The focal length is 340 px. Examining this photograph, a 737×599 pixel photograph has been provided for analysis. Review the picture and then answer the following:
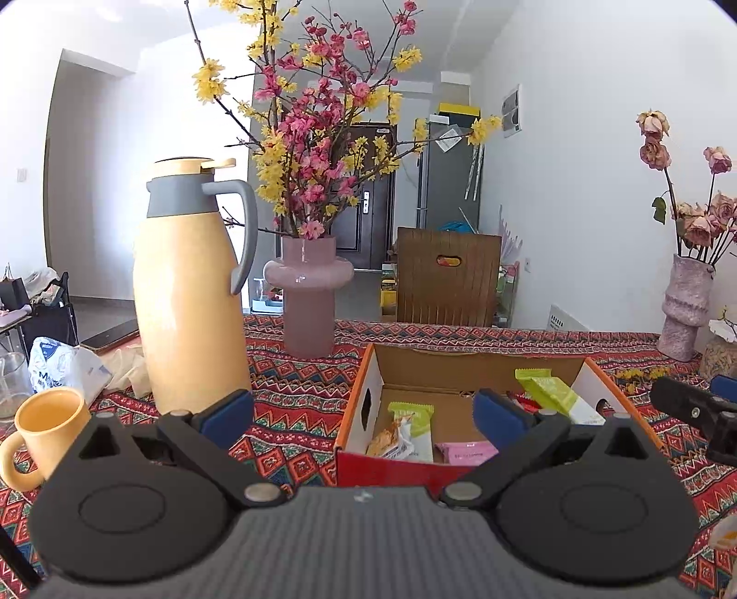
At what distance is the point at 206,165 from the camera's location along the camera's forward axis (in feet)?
1.05

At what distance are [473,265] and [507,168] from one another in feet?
4.74

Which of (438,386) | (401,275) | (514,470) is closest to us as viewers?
(514,470)

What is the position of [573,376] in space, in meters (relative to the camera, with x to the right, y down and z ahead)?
(0.311, 0.102, 0.437)

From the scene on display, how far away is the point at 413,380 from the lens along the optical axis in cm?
47.5

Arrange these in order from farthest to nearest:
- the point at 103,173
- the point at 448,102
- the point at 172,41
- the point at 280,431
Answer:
1. the point at 448,102
2. the point at 103,173
3. the point at 172,41
4. the point at 280,431

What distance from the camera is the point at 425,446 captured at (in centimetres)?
33.5

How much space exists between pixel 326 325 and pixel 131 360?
12.78 inches

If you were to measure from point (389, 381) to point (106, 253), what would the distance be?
11.691ft

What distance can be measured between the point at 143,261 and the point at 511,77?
2.58 m

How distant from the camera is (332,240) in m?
0.54

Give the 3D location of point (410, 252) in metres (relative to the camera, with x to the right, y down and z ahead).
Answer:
(0.172, -0.205, 1.261)

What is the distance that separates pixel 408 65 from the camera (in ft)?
1.63

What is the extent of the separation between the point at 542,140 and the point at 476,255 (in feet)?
3.34

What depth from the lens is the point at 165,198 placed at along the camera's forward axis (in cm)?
31.1

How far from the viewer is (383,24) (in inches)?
88.78

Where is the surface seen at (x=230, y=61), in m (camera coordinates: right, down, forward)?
(-1.086, -1.994, 2.104)

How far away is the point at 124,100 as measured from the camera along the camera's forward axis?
90.71 inches

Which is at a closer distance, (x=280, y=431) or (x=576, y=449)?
(x=576, y=449)

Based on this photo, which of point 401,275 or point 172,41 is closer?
point 401,275

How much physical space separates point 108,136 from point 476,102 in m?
3.73

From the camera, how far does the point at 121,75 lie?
7.238 ft

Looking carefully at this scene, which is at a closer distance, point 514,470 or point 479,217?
point 514,470
